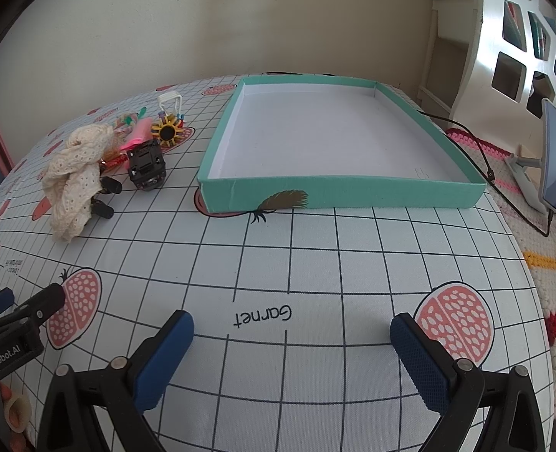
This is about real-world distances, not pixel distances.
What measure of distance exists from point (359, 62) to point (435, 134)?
1.339 ft

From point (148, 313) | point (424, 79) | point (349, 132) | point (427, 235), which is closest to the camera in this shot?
point (148, 313)

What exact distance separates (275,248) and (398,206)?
0.326 ft

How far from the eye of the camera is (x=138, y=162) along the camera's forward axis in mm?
179

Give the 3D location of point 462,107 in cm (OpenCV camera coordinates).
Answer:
(27.5, -18.9, 24.2)

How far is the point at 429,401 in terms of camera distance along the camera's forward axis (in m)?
0.053

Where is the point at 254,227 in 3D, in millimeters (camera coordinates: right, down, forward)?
(-16, 1, 156)

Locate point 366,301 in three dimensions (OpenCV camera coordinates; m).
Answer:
(0.049, 0.041, 0.118)

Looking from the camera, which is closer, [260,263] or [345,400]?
[345,400]

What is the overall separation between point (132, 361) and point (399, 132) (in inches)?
12.65

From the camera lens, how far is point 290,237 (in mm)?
149

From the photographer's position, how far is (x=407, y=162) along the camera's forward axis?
0.204 m

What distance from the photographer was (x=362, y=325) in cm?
10.9

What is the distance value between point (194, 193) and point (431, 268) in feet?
0.609

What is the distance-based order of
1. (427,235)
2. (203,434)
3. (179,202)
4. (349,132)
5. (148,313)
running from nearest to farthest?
(203,434) → (148,313) → (427,235) → (179,202) → (349,132)

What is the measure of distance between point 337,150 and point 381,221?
0.301 ft

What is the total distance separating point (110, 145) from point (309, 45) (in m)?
0.504

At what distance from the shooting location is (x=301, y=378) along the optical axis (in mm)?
93

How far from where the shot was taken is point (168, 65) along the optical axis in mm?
504

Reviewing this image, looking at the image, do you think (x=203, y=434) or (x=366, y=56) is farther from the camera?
(x=366, y=56)

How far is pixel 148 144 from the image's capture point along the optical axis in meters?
0.202

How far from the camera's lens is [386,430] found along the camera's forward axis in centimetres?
7.0

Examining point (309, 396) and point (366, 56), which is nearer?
point (309, 396)
